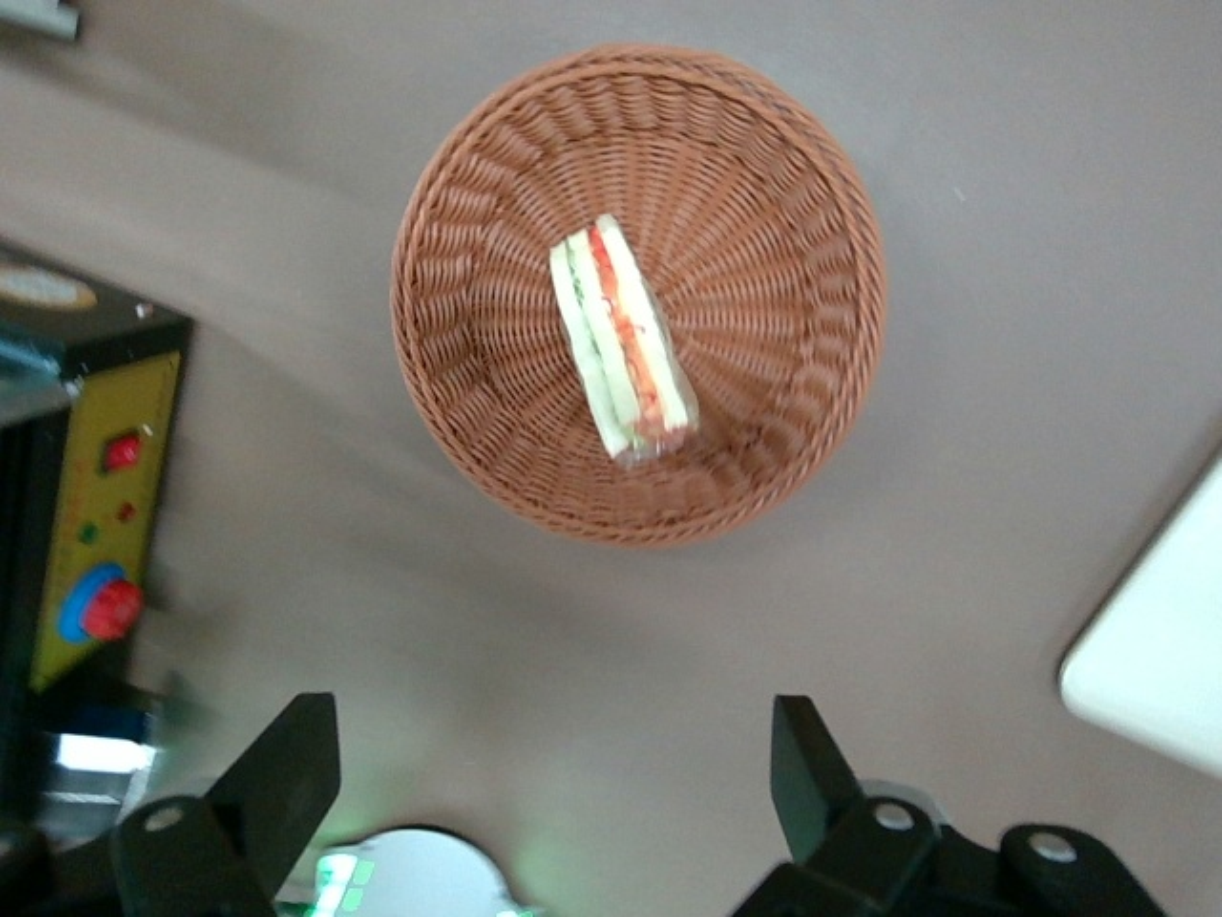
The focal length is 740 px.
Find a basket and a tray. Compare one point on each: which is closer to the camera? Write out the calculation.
Basket: pixel (764, 213), depth ~ 45.6 cm
Tray: pixel (1165, 652), depth ~ 53.8 cm
Compare the depths: 45.6 < 53.8
Closer: basket
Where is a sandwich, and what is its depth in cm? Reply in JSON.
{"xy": [621, 344], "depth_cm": 40.8}
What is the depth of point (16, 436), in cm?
39.6
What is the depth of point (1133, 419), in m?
0.49
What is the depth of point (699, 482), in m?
0.50
